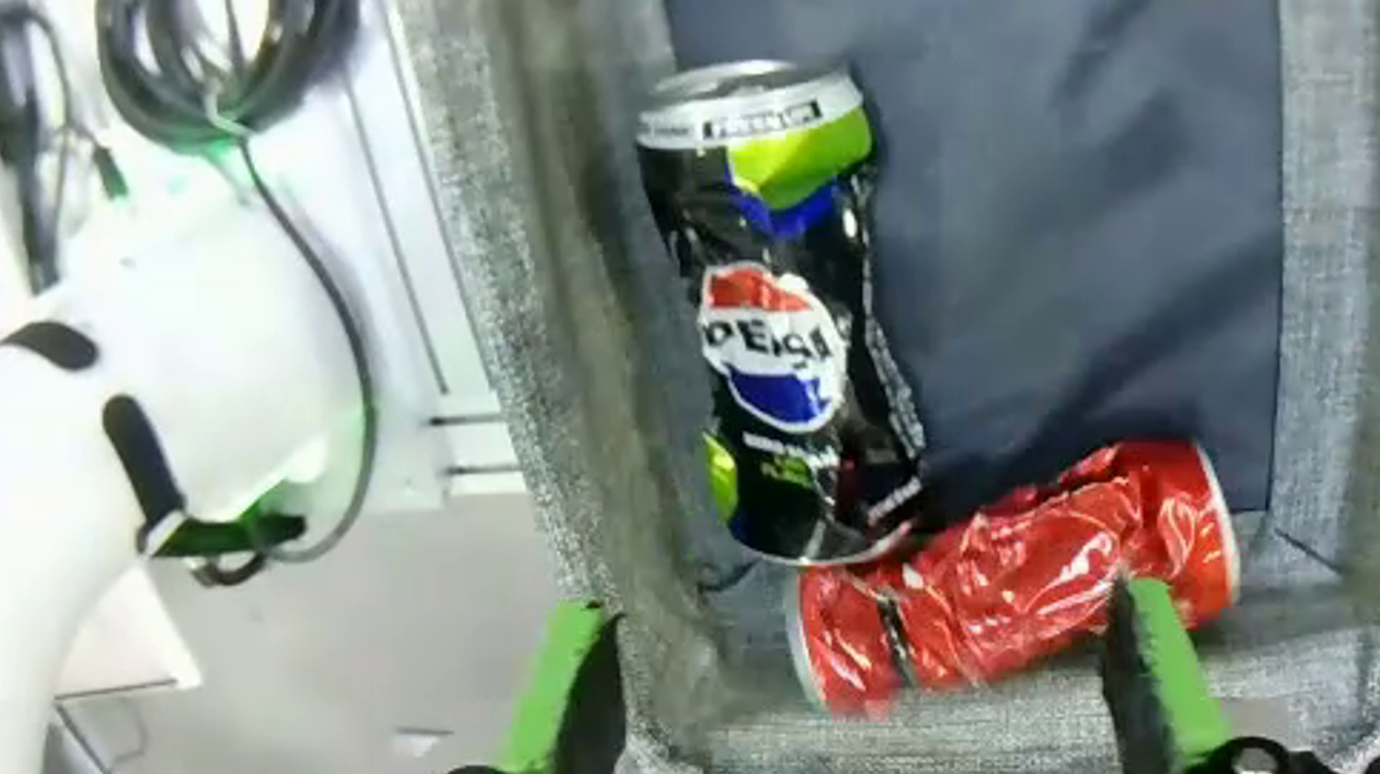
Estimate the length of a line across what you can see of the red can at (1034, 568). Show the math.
Actual size ≈ 12.8 cm
Edge pixels: (795, 634), (1228, 515)
Apparent size = sqrt((1228 - 795)^2 + (634 - 515)^2) = 449 px
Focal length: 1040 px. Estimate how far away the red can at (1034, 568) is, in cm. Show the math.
Depth = focal length * actual size / apparent size = 1040 * 12.8 / 449 = 29.6 cm
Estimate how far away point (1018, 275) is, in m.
0.286
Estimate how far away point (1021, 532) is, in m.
0.287
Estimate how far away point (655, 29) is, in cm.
26.9
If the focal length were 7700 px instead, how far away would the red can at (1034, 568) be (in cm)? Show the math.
Depth = focal length * actual size / apparent size = 7700 * 12.8 / 449 = 219.5 cm
